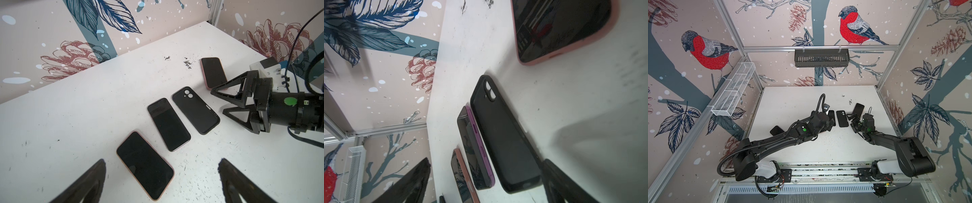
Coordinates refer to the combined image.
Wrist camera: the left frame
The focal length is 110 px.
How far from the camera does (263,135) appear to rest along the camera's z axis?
306 mm

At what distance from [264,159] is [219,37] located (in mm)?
497

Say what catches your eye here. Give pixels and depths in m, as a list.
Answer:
- bare phone [169,125]: 0.332 m
- empty black phone case [196,111]: 0.351 m
- desk [88,114]: 0.376 m

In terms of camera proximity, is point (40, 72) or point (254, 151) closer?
point (254, 151)

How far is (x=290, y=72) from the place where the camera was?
0.411m

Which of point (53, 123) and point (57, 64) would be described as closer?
point (53, 123)

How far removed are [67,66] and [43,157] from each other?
0.319 meters

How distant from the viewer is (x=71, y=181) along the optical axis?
0.279 m

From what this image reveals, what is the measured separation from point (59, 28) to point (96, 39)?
0.113 metres

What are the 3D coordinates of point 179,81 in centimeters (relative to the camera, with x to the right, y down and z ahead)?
(6.7, -6.1, 42.4)

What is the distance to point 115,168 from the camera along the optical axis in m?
0.288

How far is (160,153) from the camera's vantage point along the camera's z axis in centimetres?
29.9

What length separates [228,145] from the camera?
29.8cm

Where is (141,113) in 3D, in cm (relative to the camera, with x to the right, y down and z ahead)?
(-6.3, 4.1, 36.5)

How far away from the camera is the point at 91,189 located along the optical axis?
78mm

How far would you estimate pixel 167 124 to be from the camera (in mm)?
333

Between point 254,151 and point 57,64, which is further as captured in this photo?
point 57,64

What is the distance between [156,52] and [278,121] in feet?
1.518
